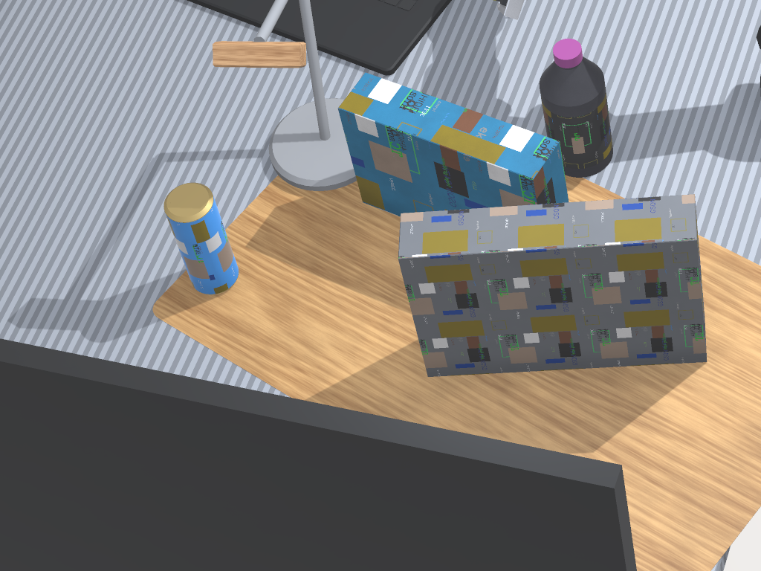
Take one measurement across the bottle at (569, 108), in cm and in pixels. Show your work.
Physical span ≈ 6.8 cm
Opposite edges: (543, 112), (607, 103)
Span in the image = √((607 − 543)² + (112 − 103)²) = 65 px
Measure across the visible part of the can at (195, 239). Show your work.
Physical span ≈ 5.1 cm
Opposite edges: (178, 246), (224, 230)
Span in the image = √((224 − 178)² + (246 − 230)²) = 49 px
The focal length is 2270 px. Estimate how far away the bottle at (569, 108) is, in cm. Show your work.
Distance = focal length × physical span ÷ span in the image = 2270 × 6.8 ÷ 65 = 237.5 cm
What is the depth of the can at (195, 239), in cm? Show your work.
Distance = focal length × physical span ÷ span in the image = 2270 × 5.1 ÷ 49 = 236.3 cm
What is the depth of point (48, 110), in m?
2.657
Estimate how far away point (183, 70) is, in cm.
266.1
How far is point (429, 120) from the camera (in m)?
2.339
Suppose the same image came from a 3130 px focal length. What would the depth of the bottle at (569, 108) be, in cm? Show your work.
Distance = focal length × physical span ÷ span in the image = 3130 × 6.8 ÷ 65 = 327.4 cm
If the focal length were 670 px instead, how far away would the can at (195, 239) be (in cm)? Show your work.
Distance = focal length × physical span ÷ span in the image = 670 × 5.1 ÷ 49 = 69.7 cm
